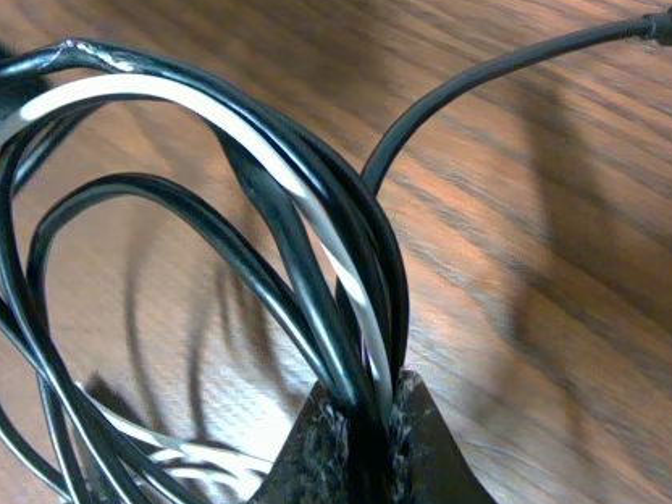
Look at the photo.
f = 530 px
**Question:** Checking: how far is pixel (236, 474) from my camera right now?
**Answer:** It's roughly 0.17 metres from the lens.

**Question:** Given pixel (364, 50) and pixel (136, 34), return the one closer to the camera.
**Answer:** The closer one is pixel (364, 50).

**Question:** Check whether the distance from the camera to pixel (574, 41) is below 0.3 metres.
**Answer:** yep

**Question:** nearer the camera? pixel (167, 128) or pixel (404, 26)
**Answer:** Pixel (404, 26) is closest.

